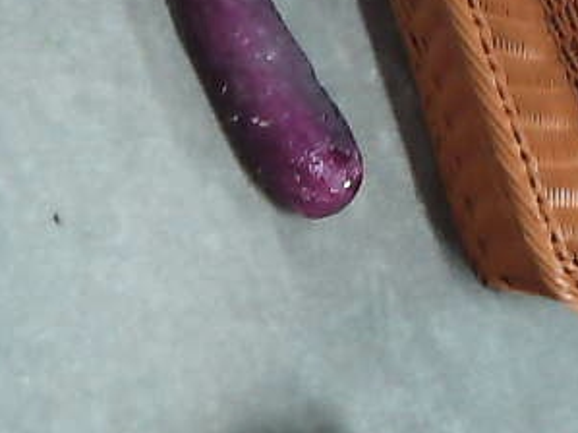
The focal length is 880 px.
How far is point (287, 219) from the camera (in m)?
0.364
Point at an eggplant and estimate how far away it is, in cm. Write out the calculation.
Position in the image: (289, 132)
Opposite edges: (189, 53), (275, 8)
Span in the image = √((275 − 189)² + (53 − 8)²) = 97 px
Real span ≈ 3.9 cm
Depth = focal length × real span ÷ span in the image = 880 × 3.9 ÷ 97 = 35.4 cm
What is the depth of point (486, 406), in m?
0.403
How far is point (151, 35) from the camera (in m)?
0.350
